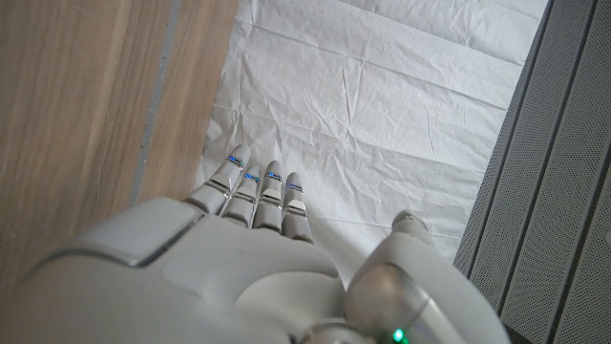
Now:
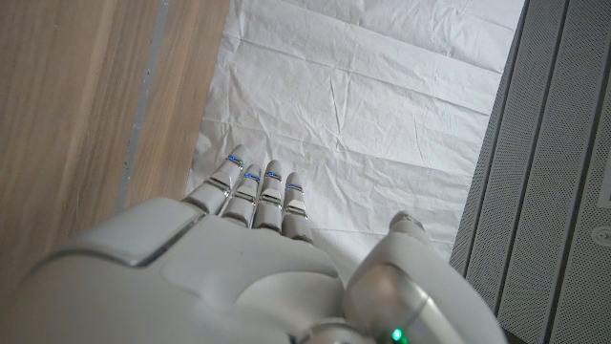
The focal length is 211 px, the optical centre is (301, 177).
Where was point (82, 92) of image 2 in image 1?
[103, 75]
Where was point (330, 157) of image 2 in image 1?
[340, 148]
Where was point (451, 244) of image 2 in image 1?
[458, 239]
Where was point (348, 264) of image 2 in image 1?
[355, 255]
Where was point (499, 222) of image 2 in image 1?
[509, 220]
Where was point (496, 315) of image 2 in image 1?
[500, 313]
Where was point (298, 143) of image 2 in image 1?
[308, 133]
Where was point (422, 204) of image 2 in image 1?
[431, 198]
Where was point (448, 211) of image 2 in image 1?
[457, 207]
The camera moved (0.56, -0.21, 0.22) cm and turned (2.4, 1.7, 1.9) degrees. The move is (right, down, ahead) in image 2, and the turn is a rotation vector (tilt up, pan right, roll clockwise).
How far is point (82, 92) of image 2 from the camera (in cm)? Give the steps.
Same point in image 1: (103, 75)
Lens distortion: small, but non-square pixels can throw off triangulation
Depth by eye ≈ 17.4 cm
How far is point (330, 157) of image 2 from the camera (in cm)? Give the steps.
Same point in image 1: (340, 148)
Lens distortion: small
With the camera's turn undone = (340, 148) rotated by (-2.4, -1.7, -1.9) degrees = (333, 156)
Parallax in x = 333 - 330 = 3 px, too small to triangulate
Depth by eye ≈ 56.7 cm
